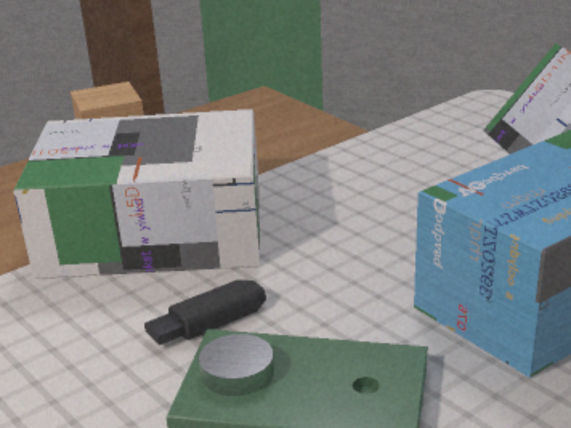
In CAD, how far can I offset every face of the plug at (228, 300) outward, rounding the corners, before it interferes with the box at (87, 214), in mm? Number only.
23
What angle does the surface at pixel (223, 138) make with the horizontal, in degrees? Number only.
0
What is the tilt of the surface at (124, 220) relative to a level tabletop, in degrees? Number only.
90
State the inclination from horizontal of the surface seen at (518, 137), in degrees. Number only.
49
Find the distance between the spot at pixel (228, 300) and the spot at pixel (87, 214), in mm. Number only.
76
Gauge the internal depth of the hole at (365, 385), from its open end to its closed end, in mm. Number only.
4
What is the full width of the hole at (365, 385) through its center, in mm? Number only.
10
